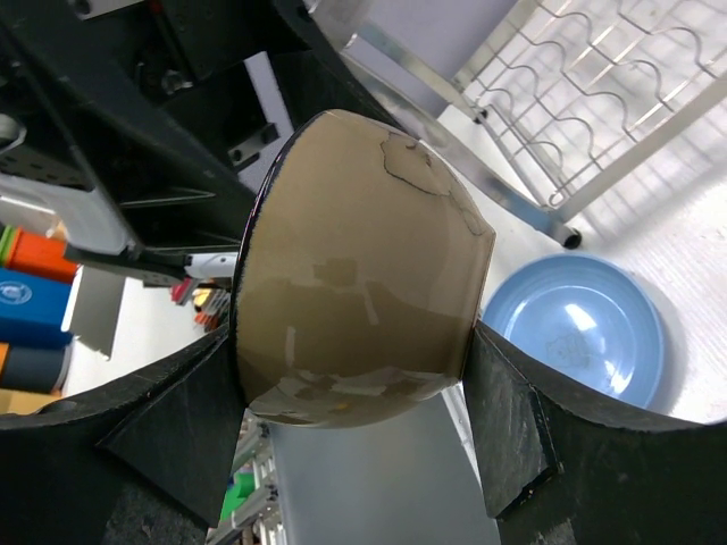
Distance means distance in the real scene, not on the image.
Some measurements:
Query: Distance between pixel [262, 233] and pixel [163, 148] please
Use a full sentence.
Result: Between pixel [262, 233] and pixel [163, 148], the distance is 7.5 centimeters.
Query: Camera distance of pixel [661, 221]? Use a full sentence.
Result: Looking through the camera, pixel [661, 221] is about 43.7 centimeters away.
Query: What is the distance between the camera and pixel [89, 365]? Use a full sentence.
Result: From the viewpoint of this photo, pixel [89, 365] is 254.4 centimeters away.
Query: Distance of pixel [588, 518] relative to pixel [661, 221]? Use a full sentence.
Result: A string stretched from pixel [661, 221] to pixel [588, 518] would measure 46.1 centimeters.
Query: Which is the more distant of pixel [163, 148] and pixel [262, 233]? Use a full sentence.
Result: Of pixel [163, 148] and pixel [262, 233], the more remote from the camera is pixel [163, 148].
